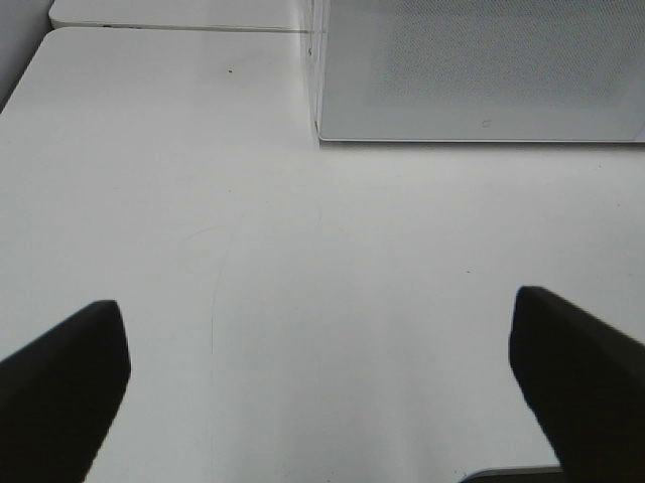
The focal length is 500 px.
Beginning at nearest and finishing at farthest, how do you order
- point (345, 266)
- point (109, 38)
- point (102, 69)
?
1. point (345, 266)
2. point (102, 69)
3. point (109, 38)

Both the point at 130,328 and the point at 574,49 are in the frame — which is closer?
the point at 130,328

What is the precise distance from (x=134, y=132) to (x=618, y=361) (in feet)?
1.749

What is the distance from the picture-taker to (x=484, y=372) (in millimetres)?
379

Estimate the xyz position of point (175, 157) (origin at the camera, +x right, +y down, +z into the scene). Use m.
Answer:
(-0.150, -0.064, 0.518)

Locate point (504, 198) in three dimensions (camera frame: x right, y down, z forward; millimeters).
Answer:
(185, -21, 503)

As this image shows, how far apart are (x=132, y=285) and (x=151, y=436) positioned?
12.6 centimetres

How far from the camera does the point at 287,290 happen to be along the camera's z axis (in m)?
0.417

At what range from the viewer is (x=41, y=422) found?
0.087 metres

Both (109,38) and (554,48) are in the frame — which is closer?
(554,48)

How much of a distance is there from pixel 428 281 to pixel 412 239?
4.7 centimetres

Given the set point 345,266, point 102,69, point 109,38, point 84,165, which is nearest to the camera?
point 345,266

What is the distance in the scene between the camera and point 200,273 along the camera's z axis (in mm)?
425

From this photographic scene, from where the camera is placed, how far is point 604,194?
51.3 centimetres

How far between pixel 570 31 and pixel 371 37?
0.181m

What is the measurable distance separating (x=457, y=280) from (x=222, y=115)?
31.8cm

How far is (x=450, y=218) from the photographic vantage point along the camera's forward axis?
0.480m

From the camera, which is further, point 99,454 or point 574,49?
point 574,49

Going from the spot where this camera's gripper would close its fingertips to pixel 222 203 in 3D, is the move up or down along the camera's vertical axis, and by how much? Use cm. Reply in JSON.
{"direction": "up", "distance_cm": 4.7}

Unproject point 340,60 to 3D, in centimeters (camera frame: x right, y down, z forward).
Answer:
(1.8, -14.4, 45.3)

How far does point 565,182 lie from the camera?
0.522m

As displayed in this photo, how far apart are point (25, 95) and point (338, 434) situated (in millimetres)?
507

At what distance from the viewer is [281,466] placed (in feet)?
1.078

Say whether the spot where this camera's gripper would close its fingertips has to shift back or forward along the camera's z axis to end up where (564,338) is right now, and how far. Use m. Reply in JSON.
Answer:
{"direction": "back", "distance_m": 0.022}

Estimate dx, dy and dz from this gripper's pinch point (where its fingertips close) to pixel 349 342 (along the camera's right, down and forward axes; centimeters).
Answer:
(2.2, 6.5, 26.9)

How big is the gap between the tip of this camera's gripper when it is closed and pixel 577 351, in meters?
0.056

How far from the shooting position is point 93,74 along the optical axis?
0.605m
